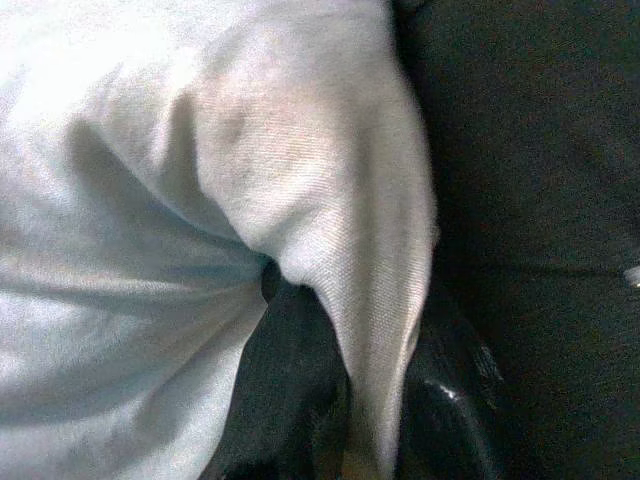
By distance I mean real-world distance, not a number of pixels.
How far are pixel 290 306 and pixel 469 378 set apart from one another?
0.029m

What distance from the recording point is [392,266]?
2.48 inches

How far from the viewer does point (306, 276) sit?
6.5 centimetres

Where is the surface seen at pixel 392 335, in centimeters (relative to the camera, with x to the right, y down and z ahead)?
(1.1, 1.5, 6.2)

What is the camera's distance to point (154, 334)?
0.094m

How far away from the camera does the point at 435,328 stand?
62 mm

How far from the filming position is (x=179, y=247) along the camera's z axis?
84 millimetres

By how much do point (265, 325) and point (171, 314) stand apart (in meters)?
0.039

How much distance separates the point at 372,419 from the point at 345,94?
0.167 feet

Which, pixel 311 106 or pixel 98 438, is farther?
pixel 98 438

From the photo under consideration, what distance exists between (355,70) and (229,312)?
2.49 inches

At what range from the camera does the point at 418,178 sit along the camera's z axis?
0.222ft

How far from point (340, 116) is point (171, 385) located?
7.7cm

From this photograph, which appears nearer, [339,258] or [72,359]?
[339,258]

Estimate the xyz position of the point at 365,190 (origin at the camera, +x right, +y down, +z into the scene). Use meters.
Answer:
(0.007, -0.007, 0.061)

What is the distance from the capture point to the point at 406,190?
0.213 feet

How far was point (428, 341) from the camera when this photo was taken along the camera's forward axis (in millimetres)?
61

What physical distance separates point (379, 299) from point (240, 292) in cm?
4.5

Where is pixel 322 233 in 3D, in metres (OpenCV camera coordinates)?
(0.000, 0.000, 0.062)

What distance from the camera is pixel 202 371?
101mm

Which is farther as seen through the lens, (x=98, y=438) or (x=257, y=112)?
(x=98, y=438)
